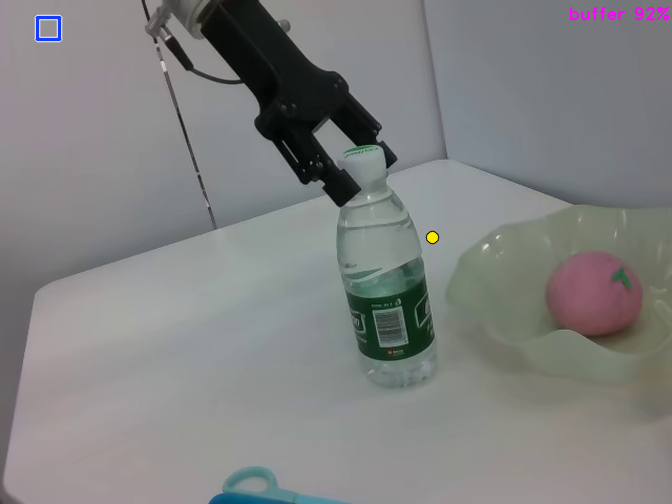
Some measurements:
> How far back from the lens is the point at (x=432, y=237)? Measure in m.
0.709 m
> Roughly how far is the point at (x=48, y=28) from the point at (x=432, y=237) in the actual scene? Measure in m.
0.509 m
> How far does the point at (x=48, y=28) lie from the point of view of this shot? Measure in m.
0.751 m
